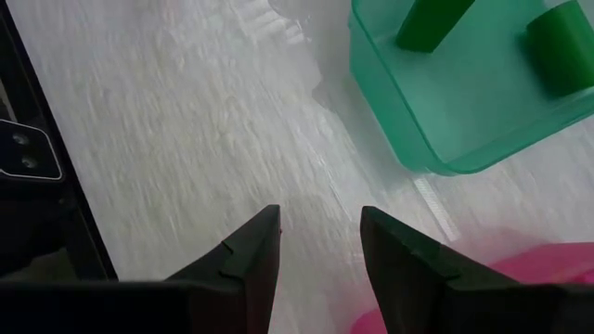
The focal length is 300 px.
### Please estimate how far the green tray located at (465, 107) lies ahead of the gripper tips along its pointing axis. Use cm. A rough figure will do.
About 14cm.

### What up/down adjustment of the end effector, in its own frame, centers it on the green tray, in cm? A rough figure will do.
Up 2cm.

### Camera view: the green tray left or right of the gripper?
Right.

